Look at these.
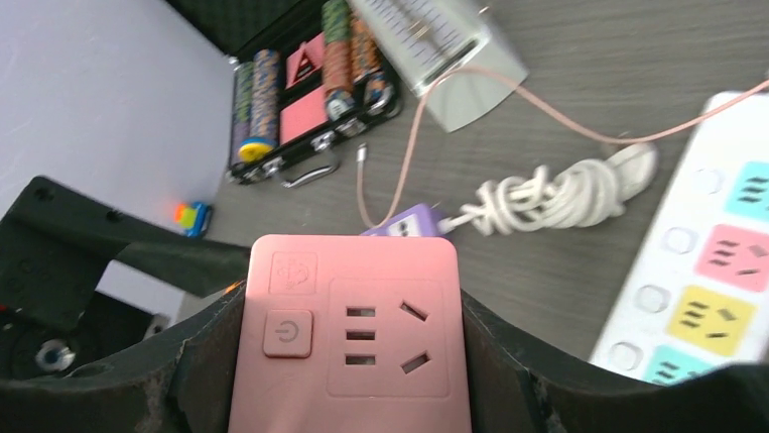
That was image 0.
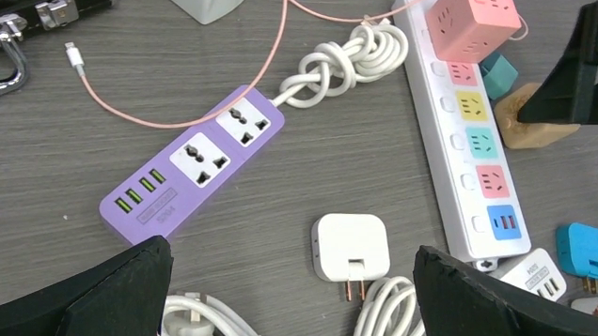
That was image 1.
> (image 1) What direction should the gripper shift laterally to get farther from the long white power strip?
left
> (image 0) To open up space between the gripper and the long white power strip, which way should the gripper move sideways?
left
